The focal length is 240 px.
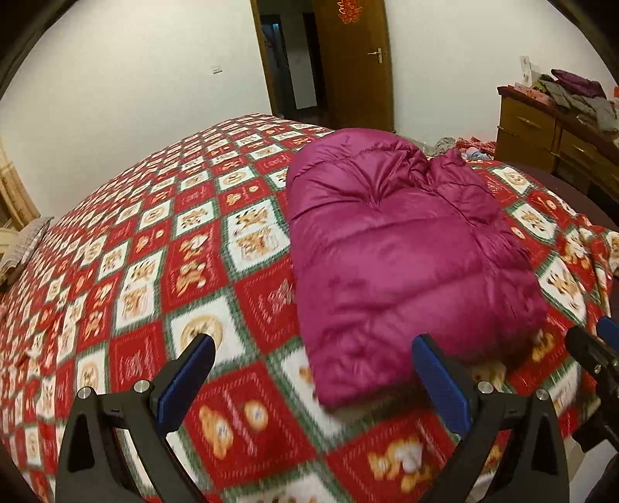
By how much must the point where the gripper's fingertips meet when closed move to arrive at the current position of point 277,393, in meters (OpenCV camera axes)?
(-0.028, 0.069, 0.043)

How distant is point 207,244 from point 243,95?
2.11 m

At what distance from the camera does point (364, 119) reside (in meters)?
2.31

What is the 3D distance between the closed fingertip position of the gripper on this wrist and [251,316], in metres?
0.11

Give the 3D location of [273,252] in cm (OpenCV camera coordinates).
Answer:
(-4.6, -1.5, 28.2)

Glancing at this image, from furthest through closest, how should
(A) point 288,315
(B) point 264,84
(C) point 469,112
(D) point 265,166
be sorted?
(B) point 264,84 → (C) point 469,112 → (D) point 265,166 → (A) point 288,315

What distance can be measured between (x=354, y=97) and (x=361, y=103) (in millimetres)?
127

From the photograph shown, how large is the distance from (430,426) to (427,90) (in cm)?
228.5

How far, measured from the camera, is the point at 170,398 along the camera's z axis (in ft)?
0.21

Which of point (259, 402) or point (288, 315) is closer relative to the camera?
point (259, 402)

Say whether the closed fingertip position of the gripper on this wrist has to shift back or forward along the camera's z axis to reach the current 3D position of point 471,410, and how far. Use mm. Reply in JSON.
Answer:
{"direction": "back", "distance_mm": 75}

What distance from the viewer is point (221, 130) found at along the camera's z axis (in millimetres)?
822

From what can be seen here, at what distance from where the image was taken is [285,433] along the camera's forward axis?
150mm

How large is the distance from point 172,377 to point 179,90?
2265 mm

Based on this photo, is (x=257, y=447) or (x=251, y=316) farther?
(x=251, y=316)

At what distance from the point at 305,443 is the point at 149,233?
0.42 meters

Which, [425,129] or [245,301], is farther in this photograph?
[425,129]

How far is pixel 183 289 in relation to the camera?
0.857 feet

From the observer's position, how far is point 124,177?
2.488ft

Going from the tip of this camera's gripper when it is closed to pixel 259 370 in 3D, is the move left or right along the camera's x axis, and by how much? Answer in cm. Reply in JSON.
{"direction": "left", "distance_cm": 4.6}

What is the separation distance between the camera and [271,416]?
161 millimetres

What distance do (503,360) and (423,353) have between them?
15.1 cm

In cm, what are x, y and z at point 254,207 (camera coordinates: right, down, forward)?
(-8.8, -8.9, 35.4)

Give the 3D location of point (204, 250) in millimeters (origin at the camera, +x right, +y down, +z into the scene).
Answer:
(-147, -21, 303)

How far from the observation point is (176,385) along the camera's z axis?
7.1cm

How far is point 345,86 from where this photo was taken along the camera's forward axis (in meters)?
2.22

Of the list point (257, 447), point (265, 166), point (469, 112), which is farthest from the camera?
point (469, 112)
